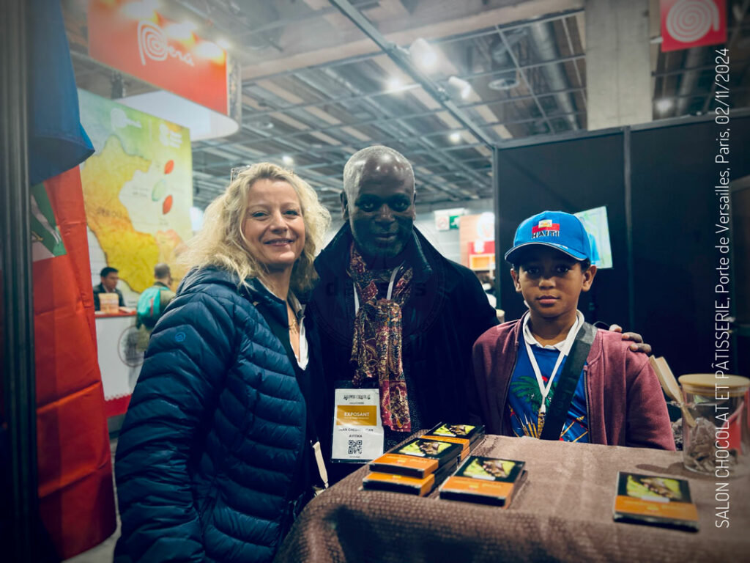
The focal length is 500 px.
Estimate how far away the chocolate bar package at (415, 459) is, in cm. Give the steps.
Opposite edges: (370, 469), (462, 445)
Real size ~ 18.2 cm
Apparent size = sqrt((462 - 370)**2 + (469 - 445)**2) = 95 px
Depth = focal length * real size / apparent size = 500 * 18.2 / 95 = 95.8 cm
